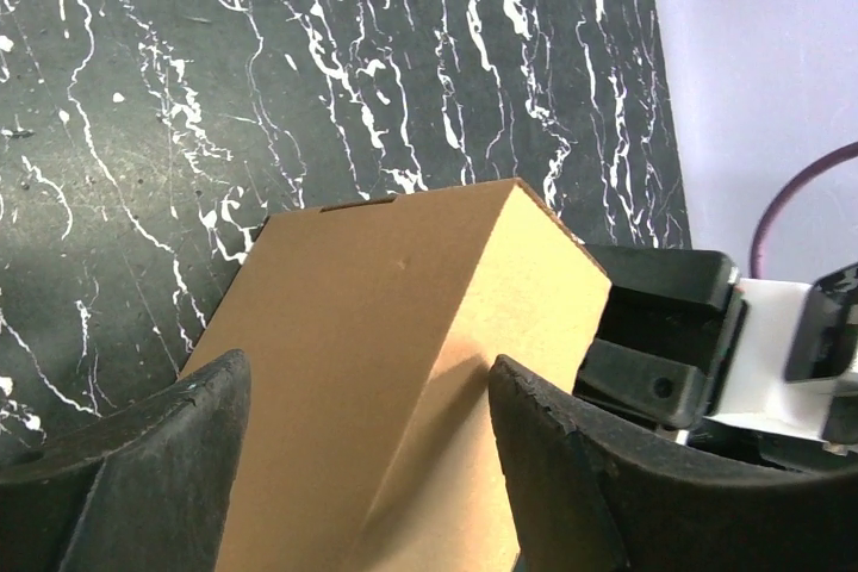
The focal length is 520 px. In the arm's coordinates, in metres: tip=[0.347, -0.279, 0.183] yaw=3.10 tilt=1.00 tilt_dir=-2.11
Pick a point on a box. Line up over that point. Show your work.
Box: at (393, 288)
Spot straight below the gripper: (191, 310)
Error right in the image ≈ 0.020 m
Error up in the image ≈ 0.017 m
Image right, in the arm's axes = (cos(yaw), sin(yaw)) = (cos(3.10), sin(3.10)) = (-0.999, 0.042)
Image up, in the arm's axes = (-sin(yaw), cos(yaw)) = (-0.042, -0.999)
Move = error right × image right + error up × image up = 0.020 × (-0.999, 0.042) + 0.017 × (-0.042, -0.999) = (-0.021, -0.016) m
Goal = tip + move = (0.347, -0.279) + (-0.021, -0.016) = (0.326, -0.295) m
Distance to move = √((-0.021)² + (-0.016)²) = 0.026 m
Already lined up (within 0.02 m)? 0.026 ≥ 0.02, so no
